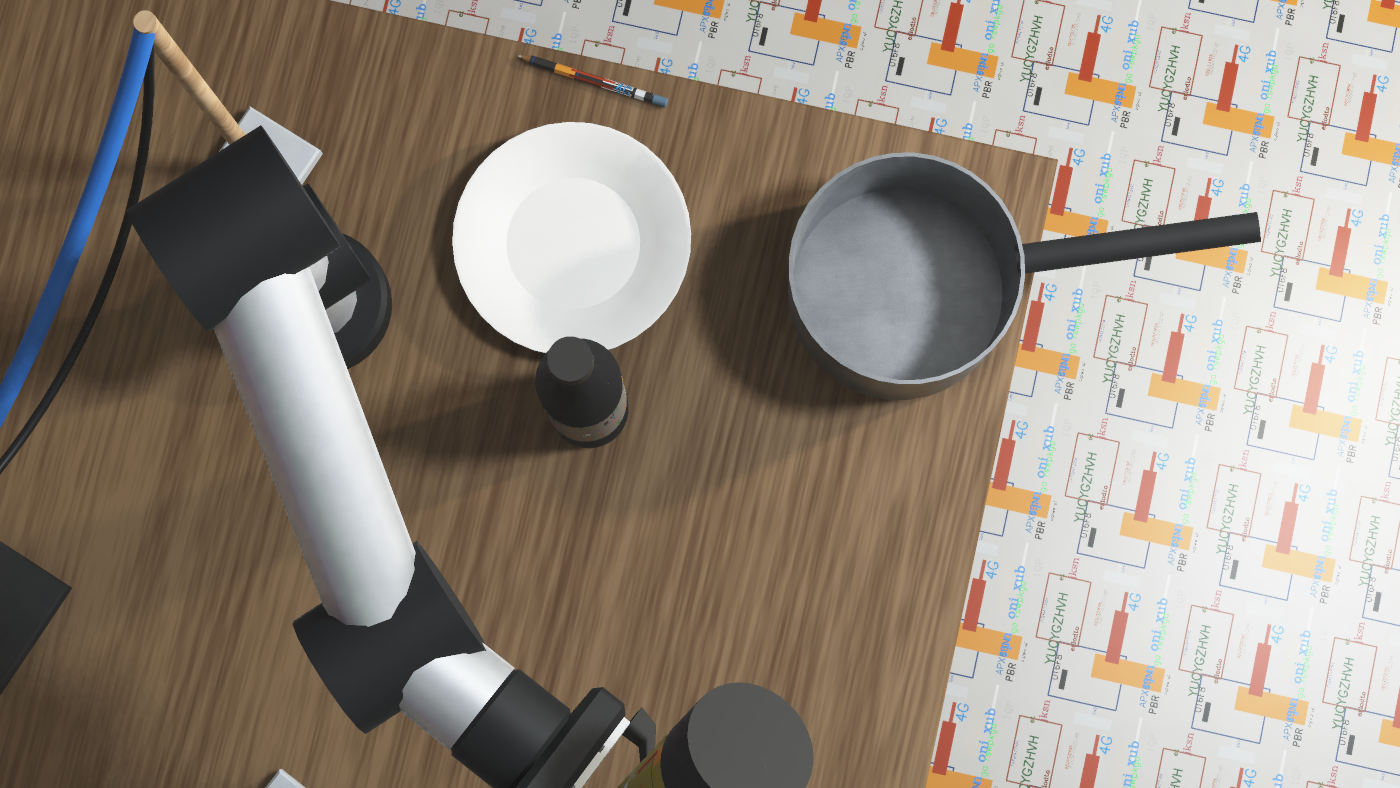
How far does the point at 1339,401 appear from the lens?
268.2cm

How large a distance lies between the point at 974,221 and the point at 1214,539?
0.98 metres

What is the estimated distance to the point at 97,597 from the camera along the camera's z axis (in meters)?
1.77

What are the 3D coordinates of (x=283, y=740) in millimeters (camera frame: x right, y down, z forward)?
(-308, 256, 1752)

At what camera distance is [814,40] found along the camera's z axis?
2750 millimetres

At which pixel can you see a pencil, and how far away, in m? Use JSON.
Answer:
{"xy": [596, 80], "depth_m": 1.818}

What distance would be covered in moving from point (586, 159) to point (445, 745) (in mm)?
551

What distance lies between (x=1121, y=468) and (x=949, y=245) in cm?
93.9

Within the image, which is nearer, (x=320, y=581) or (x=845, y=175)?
(x=320, y=581)

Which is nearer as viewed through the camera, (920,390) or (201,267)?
(201,267)

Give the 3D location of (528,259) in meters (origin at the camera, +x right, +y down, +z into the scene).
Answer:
(-0.130, -0.102, 1.801)

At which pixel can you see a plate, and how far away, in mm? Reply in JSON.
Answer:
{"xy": [571, 236], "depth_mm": 1803}

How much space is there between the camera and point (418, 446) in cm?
178.4

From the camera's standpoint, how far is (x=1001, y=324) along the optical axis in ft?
5.75

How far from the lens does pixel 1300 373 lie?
2688mm

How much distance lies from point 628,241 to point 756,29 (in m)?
1.00

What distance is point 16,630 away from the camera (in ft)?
5.74

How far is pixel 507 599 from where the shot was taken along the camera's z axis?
1.77m

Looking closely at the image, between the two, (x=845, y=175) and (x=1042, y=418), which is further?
(x=1042, y=418)
